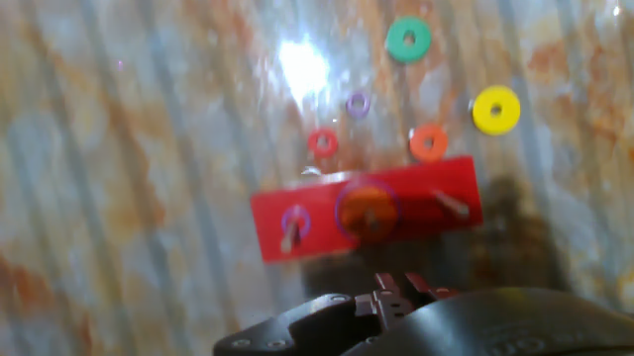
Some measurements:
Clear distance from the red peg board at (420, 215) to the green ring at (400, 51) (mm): 79
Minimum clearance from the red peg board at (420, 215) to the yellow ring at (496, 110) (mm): 23
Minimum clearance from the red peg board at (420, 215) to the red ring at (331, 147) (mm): 15
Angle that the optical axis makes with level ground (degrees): 83
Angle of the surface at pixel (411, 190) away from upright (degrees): 87
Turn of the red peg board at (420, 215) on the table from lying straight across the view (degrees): 11
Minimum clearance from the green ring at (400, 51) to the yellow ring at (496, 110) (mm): 54
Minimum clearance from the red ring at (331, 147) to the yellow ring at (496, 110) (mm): 108
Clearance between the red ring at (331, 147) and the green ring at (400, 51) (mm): 74
